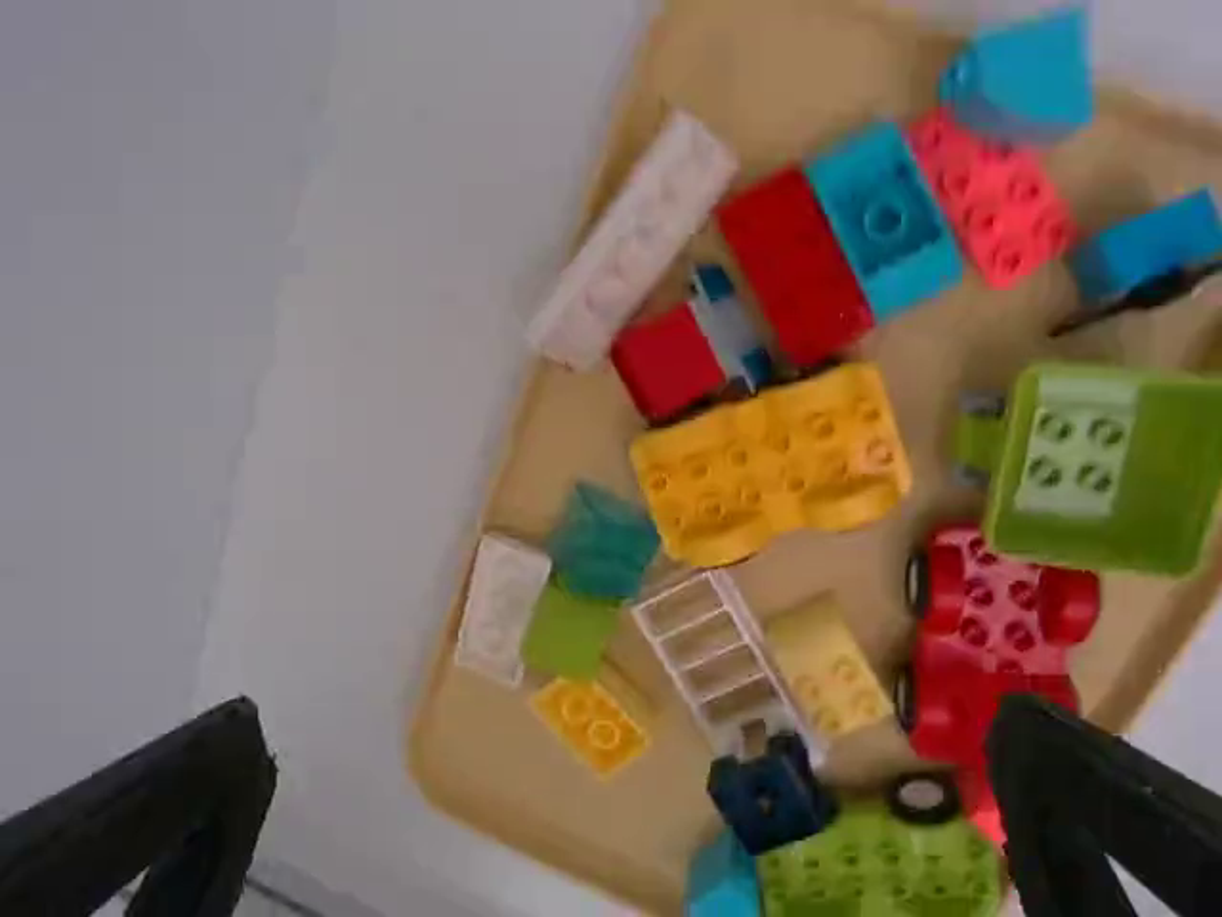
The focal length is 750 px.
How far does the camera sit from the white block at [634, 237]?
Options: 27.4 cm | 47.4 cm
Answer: 27.4 cm
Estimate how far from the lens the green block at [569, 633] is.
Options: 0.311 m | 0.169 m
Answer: 0.311 m
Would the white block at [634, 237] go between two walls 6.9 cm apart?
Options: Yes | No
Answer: Yes
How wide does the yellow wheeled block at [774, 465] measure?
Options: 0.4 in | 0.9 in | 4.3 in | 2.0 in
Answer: 2.0 in
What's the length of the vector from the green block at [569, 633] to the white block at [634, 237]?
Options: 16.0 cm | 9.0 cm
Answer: 16.0 cm
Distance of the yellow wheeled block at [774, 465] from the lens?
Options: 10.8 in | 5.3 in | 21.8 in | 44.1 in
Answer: 10.8 in
